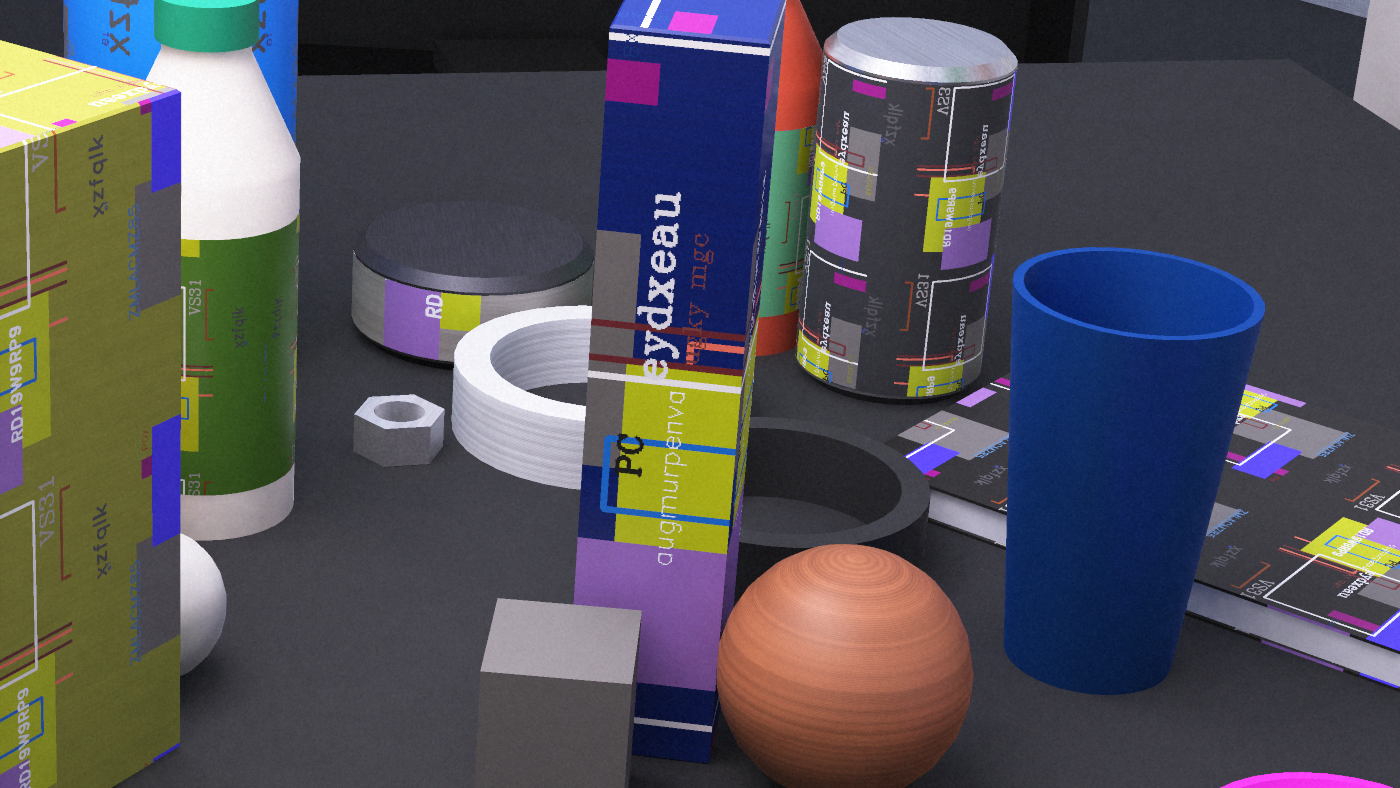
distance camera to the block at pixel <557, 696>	712mm
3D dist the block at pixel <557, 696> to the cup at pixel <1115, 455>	175mm
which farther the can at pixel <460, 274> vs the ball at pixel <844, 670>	the can
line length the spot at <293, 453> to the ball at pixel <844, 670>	237mm
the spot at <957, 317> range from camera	993mm
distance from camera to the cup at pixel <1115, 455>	786mm
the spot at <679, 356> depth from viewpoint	726mm
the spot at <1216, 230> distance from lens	1196mm
